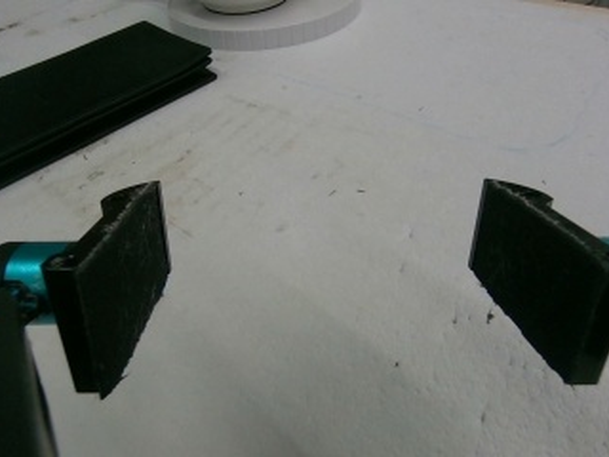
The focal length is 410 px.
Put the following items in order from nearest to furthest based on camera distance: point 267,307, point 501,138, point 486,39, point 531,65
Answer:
1. point 267,307
2. point 501,138
3. point 531,65
4. point 486,39

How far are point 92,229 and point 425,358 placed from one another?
0.111 meters

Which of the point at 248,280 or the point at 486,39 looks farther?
the point at 486,39

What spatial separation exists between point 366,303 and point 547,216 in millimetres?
79

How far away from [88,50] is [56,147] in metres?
0.093

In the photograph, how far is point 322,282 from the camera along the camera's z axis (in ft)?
0.538

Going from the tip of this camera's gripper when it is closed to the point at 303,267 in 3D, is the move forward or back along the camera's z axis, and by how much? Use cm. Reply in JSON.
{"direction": "forward", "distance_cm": 5.7}

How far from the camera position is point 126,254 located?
0.284 ft

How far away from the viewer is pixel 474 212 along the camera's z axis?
187 millimetres

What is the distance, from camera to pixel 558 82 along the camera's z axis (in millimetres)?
258

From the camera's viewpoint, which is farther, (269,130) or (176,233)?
(269,130)

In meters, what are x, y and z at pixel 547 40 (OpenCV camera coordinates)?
(0.170, -0.132, 0.296)

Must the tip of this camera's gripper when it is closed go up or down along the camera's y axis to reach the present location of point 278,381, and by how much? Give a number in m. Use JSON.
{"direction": "down", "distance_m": 0.042}

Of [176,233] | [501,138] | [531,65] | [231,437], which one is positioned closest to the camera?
[231,437]

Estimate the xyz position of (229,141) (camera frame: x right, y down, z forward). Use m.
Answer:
(-0.043, -0.049, 0.232)

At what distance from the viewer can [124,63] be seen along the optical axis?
0.266 meters

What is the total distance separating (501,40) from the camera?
0.985 feet

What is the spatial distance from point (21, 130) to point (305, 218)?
16.6cm

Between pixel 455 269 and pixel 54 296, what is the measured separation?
0.465 ft

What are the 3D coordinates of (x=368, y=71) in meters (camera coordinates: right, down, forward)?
(0.042, -0.105, 0.279)

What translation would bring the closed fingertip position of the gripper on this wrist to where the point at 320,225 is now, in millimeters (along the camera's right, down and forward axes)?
(3, -10, 73)

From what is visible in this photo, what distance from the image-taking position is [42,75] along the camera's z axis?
0.845 ft

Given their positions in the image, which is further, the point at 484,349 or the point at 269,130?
the point at 269,130

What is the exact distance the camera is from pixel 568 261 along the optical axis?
0.081 meters

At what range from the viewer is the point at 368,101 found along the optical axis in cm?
25.4

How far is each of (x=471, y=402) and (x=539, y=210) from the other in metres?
0.070

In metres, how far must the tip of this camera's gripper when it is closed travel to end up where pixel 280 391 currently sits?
0.051
